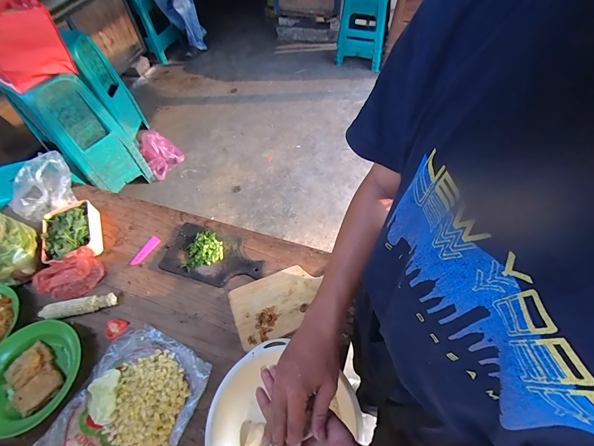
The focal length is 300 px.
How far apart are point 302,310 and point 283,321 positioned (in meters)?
0.046

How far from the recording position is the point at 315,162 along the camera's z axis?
6.468ft

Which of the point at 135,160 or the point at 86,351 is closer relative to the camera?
the point at 86,351

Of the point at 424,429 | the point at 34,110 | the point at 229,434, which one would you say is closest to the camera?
the point at 424,429

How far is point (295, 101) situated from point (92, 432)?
2.379m

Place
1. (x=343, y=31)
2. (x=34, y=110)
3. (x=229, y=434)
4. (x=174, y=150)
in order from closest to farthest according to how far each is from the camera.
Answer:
(x=229, y=434) → (x=34, y=110) → (x=174, y=150) → (x=343, y=31)

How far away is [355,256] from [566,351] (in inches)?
10.79

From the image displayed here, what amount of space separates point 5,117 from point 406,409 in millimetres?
2673

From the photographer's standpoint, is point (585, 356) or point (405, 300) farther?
point (405, 300)

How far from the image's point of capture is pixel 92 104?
154.7 centimetres

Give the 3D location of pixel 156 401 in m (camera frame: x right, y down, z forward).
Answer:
(-0.270, 0.342, 0.573)

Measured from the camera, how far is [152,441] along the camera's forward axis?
1.792 feet

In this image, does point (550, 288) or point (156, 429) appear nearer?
point (550, 288)

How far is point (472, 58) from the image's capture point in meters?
0.195

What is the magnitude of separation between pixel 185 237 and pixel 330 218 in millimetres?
1129

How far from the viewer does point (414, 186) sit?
252 mm

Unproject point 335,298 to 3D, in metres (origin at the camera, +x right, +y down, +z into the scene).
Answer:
(0.052, 0.104, 0.409)

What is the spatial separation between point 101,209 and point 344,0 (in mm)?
2463

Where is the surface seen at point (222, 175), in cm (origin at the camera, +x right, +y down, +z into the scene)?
(-49.3, -31.3, 198.2)

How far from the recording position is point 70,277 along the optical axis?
28.39 inches

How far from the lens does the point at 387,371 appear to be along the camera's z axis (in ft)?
1.419

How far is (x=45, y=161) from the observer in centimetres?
79.8

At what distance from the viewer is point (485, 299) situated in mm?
216
